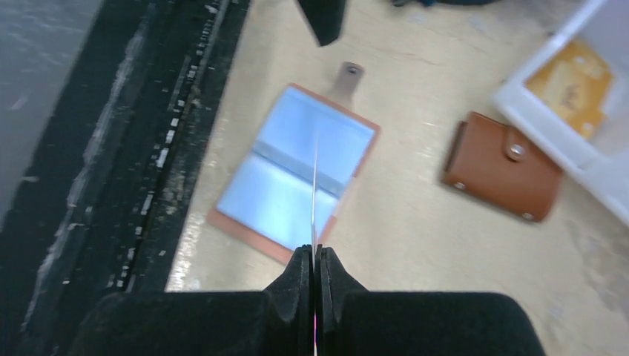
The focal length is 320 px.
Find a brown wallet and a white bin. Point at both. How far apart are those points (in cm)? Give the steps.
Brown wallet: pixel (498, 167), depth ~ 30.6 cm
White bin: pixel (595, 159), depth ~ 28.8 cm
Difference across the image ~ 7.8 cm
Depth difference = 30.6 - 28.8 = 1.8 cm
Straight-line distance = sqrt(difference across the image**2 + depth difference**2) = sqrt(7.8**2 + 1.8**2) = 8.0 cm
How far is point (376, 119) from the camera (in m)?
0.329
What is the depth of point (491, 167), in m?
0.306
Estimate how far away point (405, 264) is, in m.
0.300
